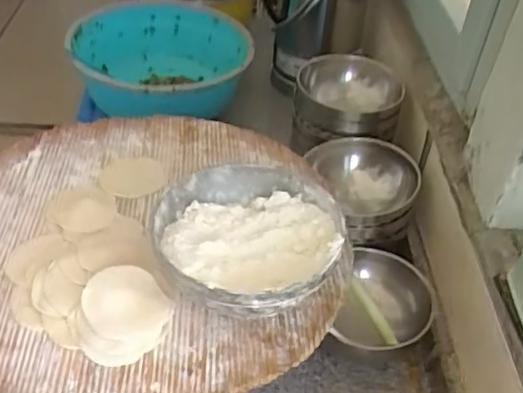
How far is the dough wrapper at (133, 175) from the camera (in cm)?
69.3
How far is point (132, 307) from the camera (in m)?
0.530
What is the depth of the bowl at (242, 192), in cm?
56.5
